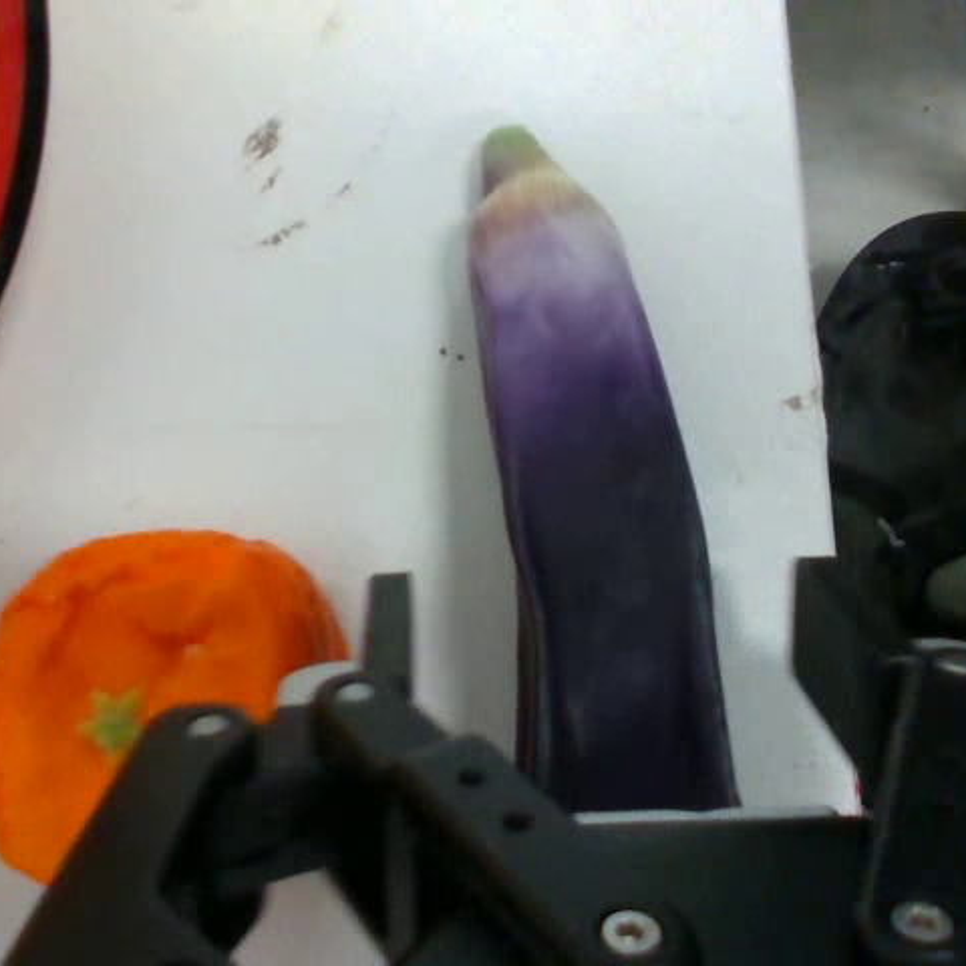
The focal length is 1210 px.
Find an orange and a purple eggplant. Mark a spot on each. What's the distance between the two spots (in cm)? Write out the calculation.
Orange: pixel (135, 675), depth: about 16.0 cm
Purple eggplant: pixel (598, 524), depth: about 20.7 cm
Offset in the image plane: about 7.1 cm
Depth offset = 20.7 - 16.0 = 4.7 cm
Total distance = sqrt(offset in the image plane^2 + depth offset^2) = sqrt(7.1^2 + 4.7^2) = 8.5 cm
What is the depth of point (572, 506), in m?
0.208
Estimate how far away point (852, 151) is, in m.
0.850
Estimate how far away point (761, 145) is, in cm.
25.2
